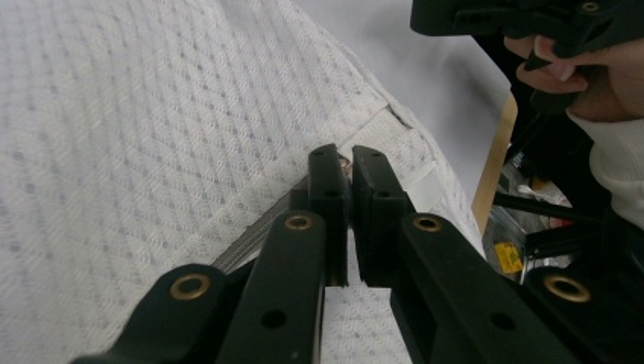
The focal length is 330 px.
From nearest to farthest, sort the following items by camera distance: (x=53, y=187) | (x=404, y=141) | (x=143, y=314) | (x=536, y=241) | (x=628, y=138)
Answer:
(x=143, y=314), (x=53, y=187), (x=404, y=141), (x=628, y=138), (x=536, y=241)

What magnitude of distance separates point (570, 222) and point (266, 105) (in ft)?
4.627

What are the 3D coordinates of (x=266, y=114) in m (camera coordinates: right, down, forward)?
(-0.024, -0.030, 0.145)

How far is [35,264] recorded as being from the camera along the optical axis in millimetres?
93

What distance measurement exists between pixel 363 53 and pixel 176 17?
11.2cm

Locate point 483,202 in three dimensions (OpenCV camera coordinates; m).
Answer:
(0.113, 0.015, 0.226)

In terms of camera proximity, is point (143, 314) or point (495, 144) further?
point (495, 144)

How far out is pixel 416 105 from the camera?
0.216 m

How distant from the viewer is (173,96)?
132 millimetres

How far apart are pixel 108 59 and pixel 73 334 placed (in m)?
0.094

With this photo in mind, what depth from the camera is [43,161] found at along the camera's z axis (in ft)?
0.333

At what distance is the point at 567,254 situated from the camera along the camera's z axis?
1179 mm

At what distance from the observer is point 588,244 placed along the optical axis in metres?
1.120

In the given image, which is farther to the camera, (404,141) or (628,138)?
(628,138)

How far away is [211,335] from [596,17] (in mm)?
189

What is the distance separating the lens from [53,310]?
0.093m

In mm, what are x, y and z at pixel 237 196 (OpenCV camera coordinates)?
(-30, 5, 120)

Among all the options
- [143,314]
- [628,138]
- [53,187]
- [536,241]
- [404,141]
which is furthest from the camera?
[536,241]

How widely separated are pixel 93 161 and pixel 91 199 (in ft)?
0.043

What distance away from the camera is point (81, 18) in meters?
0.122

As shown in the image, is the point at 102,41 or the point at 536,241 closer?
the point at 102,41

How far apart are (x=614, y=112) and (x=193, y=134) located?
0.255 m

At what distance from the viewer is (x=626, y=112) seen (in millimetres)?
206
